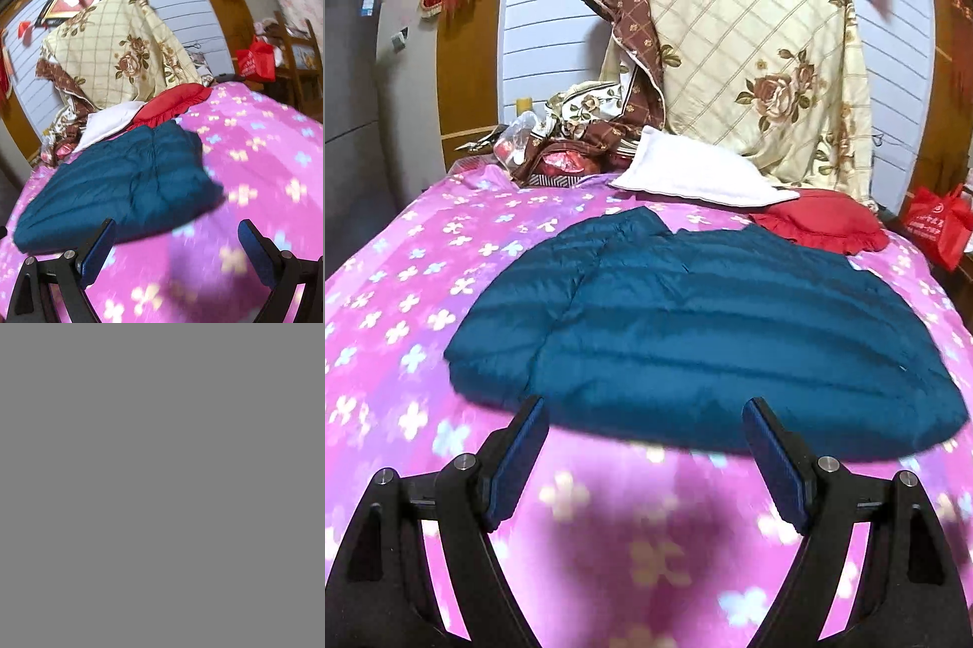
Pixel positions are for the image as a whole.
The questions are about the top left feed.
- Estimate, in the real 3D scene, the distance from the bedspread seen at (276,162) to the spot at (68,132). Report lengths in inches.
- 43.7 inches
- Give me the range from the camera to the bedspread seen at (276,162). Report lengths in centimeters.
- 24.3 centimeters
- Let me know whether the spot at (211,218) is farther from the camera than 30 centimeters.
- no
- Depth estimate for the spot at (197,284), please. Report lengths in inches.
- 5.7 inches
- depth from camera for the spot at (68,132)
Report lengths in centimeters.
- 93.6 centimeters
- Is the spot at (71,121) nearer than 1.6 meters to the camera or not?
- yes
